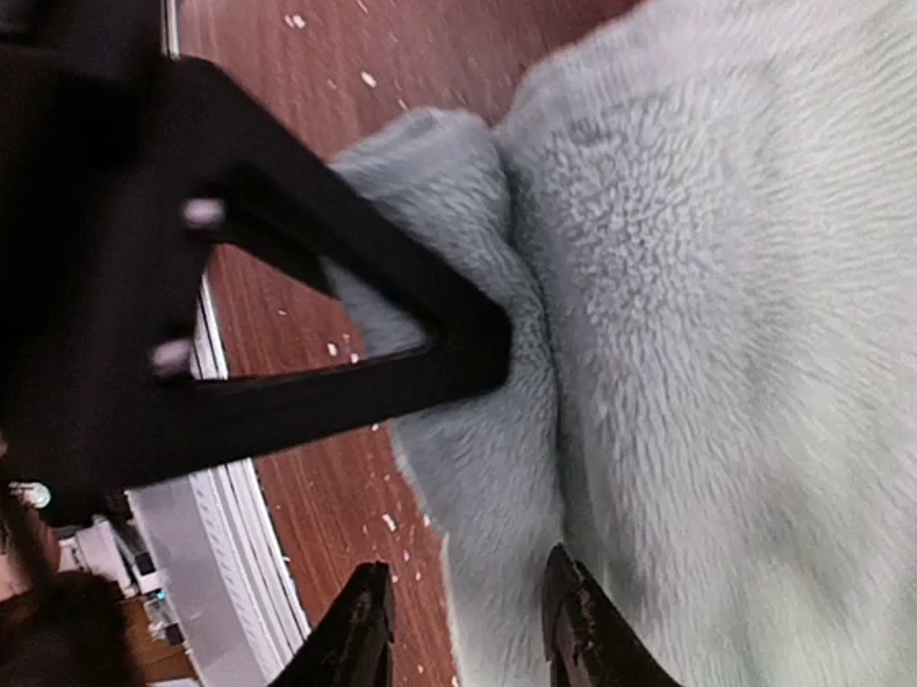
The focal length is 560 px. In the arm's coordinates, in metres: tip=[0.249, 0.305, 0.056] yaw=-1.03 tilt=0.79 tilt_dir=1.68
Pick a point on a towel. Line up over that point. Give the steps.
Towel: at (716, 208)
Going straight down, the gripper lands at: (529, 547)
Offset right in the picture: about 0.029 m
Offset up in the picture: about 0.068 m
Picture right, in the arm's axes = (cos(yaw), sin(yaw)) = (cos(-1.03), sin(-1.03)) = (0.515, -0.857)
Picture up, in the arm's axes = (-sin(yaw), cos(yaw)) = (0.857, 0.515)
Move = offset right * picture right + offset up * picture up = 0.029 * (0.515, -0.857) + 0.068 * (0.857, 0.515) = (0.073, 0.010) m
Target = tip + move = (0.249, 0.305) + (0.073, 0.010) = (0.322, 0.315) m
Distance to move = sqrt(0.073^2 + 0.010^2) = 0.074 m
Lined up before moving (within 0.02 m)? 0.074 >= 0.02, so no
